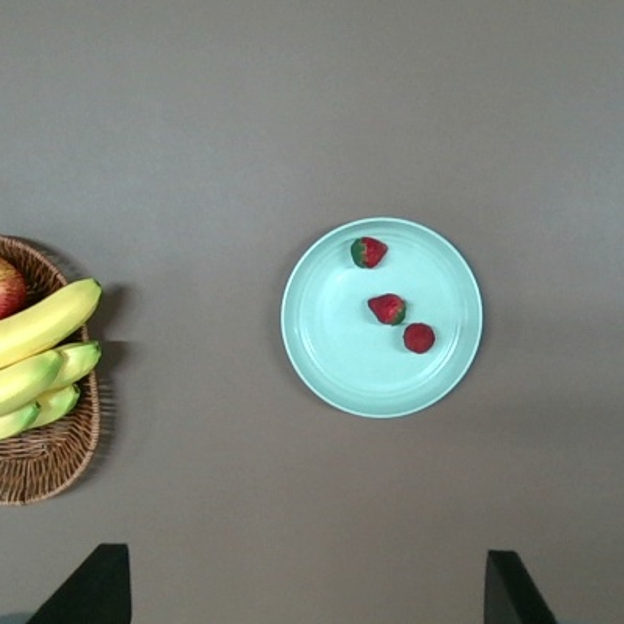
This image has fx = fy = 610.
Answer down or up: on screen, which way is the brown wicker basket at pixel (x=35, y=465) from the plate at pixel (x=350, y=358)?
down

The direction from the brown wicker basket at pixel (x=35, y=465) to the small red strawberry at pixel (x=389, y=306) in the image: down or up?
up

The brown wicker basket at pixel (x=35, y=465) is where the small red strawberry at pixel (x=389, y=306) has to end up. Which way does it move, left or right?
left

